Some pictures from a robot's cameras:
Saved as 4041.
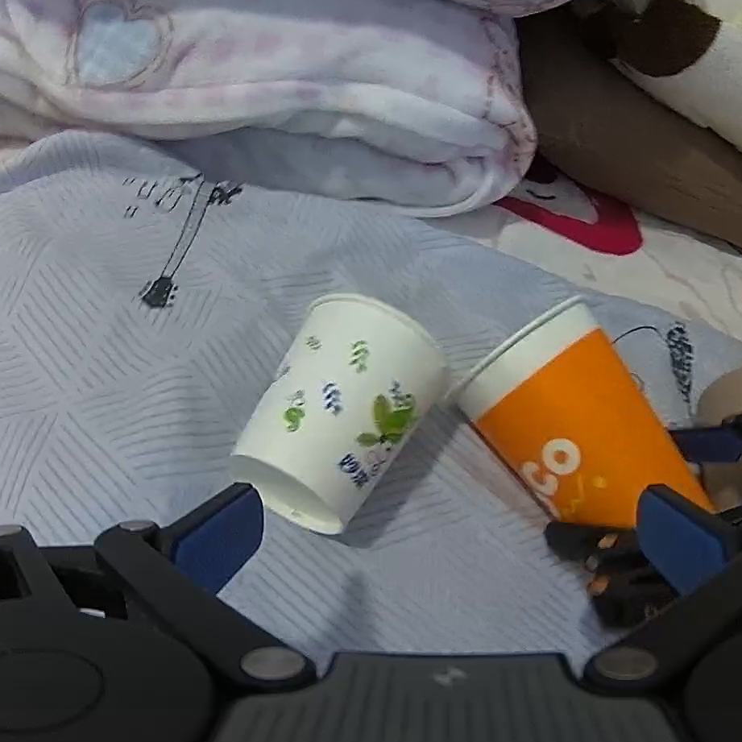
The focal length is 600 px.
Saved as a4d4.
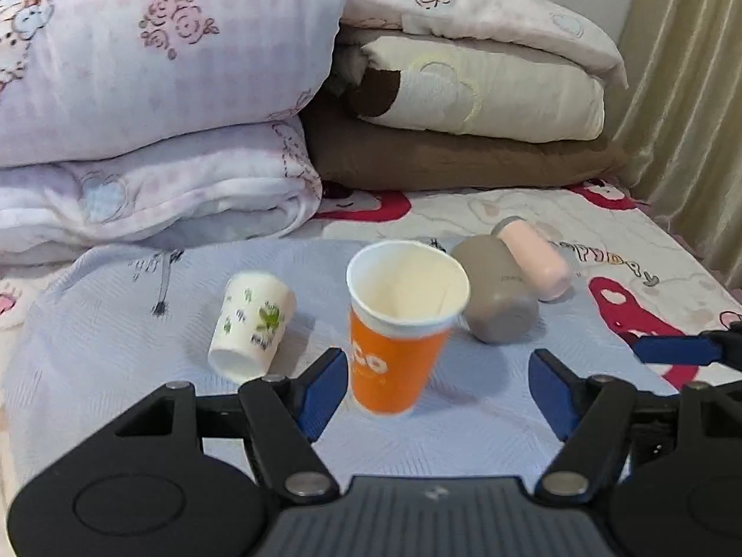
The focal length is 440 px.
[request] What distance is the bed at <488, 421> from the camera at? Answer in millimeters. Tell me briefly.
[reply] It's 365 millimetres away.
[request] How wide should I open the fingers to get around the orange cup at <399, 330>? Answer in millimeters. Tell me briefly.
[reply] Somewhere near 70 millimetres.
